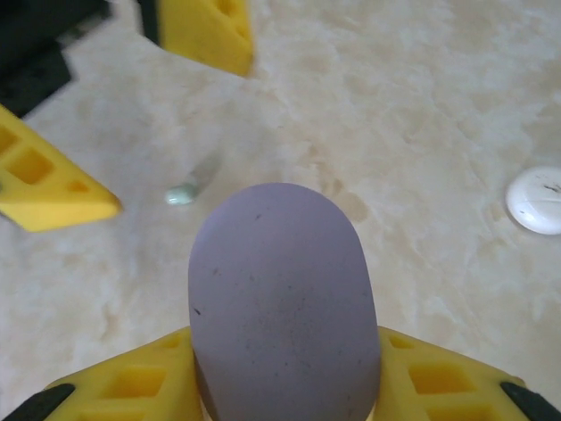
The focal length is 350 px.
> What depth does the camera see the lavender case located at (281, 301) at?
About 0.072 m
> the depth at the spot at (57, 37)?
About 0.158 m
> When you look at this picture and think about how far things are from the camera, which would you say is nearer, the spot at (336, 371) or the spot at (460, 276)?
The spot at (336, 371)
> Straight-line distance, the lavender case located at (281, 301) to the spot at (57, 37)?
About 0.164 m
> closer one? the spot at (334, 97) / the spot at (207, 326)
The spot at (207, 326)
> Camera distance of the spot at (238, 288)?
About 0.074 m
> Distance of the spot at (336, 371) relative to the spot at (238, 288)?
About 0.026 m
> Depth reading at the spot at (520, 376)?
About 0.214 m
